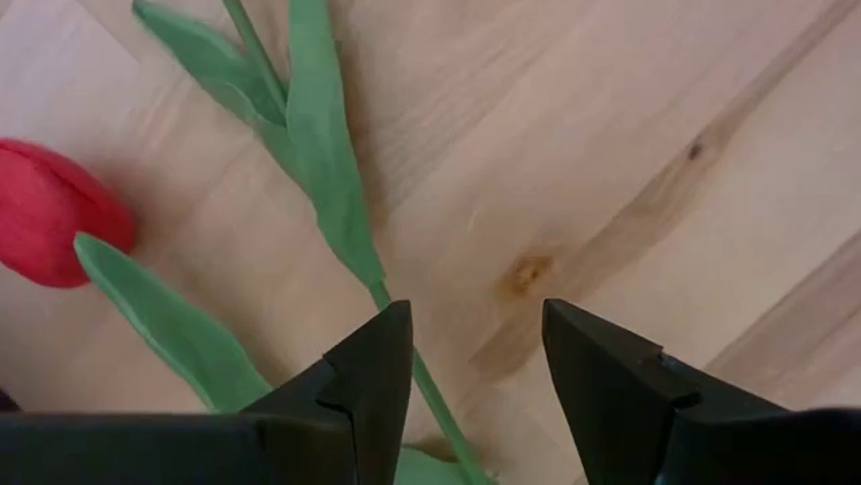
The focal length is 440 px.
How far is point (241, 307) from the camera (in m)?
0.142
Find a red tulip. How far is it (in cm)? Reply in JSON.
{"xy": [47, 213], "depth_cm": 12.4}
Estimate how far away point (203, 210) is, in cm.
14.0
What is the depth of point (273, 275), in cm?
14.0
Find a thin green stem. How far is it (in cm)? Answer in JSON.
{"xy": [428, 388], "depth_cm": 13.5}
